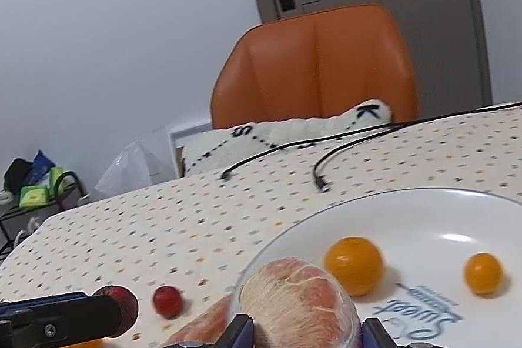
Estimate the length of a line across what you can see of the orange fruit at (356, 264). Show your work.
True size ≈ 3.7 cm
Edge pixels: (336, 242), (375, 285)
Size in pixels = √((375 - 336)² + (285 - 242)²) = 58 px
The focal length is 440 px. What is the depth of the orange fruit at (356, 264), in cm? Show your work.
Depth = focal length × true size / size in pixels = 440 × 3.7 / 58 = 28.1 cm
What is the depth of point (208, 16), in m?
1.588
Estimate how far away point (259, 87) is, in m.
0.984
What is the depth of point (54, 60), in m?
1.608
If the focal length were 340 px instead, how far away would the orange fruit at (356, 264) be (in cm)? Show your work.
Depth = focal length × true size / size in pixels = 340 × 3.7 / 58 = 21.7 cm
